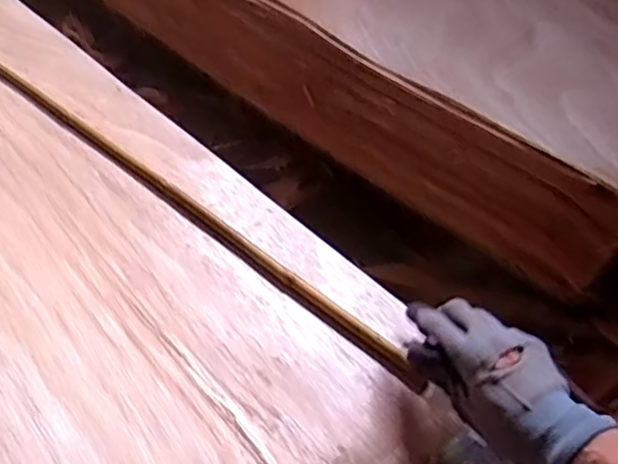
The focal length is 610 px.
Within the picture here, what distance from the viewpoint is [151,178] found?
28.49 inches

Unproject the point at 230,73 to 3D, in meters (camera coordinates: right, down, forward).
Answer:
(-0.220, -0.442, 1.654)

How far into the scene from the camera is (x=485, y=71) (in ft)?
4.232

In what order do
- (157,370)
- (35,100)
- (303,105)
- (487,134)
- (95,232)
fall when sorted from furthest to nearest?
(303,105) → (487,134) → (35,100) → (95,232) → (157,370)

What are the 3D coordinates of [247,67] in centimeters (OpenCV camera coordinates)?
(-16.6, -43.9, 158.5)

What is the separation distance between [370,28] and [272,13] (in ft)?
0.760

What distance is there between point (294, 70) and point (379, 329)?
95.3 cm

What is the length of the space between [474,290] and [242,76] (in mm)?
824

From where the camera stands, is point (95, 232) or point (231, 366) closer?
point (231, 366)

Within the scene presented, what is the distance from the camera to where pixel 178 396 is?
1.854ft

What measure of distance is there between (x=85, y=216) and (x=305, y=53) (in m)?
0.841

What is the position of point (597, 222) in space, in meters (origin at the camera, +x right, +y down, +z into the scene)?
(0.518, -0.023, 1.163)

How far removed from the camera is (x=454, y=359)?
1.713 feet

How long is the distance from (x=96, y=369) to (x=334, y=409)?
22.4cm

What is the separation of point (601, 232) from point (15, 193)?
3.275 feet

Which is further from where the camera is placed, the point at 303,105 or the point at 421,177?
the point at 303,105

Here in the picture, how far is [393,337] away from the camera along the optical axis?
632 millimetres

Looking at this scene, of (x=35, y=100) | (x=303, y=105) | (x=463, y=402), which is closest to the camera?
(x=463, y=402)

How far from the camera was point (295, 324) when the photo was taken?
2.055 ft

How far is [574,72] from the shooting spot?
131.6 cm

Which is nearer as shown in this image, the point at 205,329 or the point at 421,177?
the point at 205,329

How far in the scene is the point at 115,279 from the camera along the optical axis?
63.4 centimetres

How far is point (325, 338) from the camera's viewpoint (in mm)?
620
